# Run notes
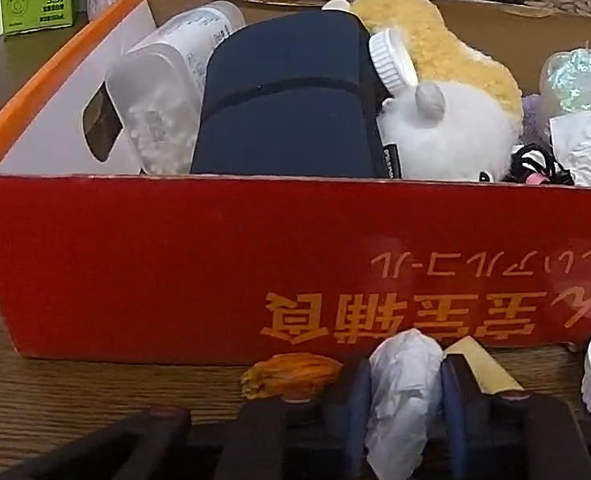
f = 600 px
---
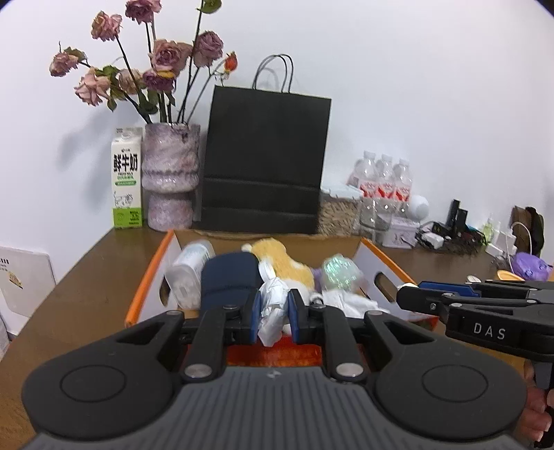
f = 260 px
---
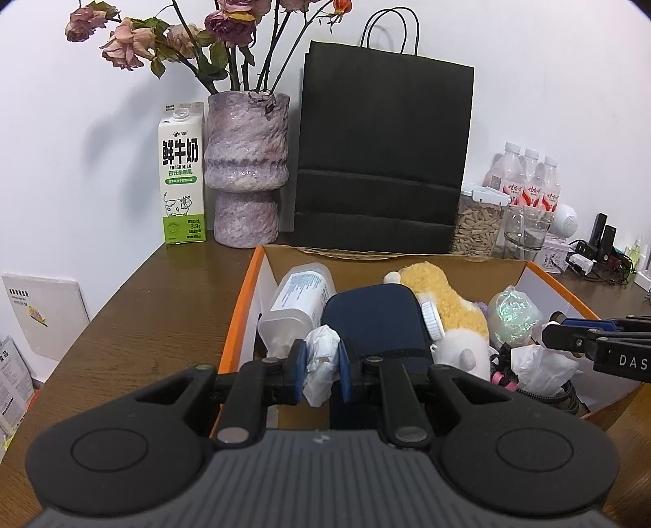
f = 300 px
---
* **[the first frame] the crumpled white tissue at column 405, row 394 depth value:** 5.0 inches
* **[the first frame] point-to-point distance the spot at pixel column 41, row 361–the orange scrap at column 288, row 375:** 3.4 inches
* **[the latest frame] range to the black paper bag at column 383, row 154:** 16.2 inches
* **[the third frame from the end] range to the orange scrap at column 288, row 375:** 6.8 inches
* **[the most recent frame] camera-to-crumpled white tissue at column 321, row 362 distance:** 5.1 inches
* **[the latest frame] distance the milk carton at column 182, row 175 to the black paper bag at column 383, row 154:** 12.1 inches
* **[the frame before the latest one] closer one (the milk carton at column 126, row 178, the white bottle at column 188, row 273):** the white bottle
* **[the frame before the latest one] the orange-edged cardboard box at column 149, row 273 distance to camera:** 10.1 inches
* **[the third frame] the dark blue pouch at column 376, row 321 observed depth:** 7.8 inches
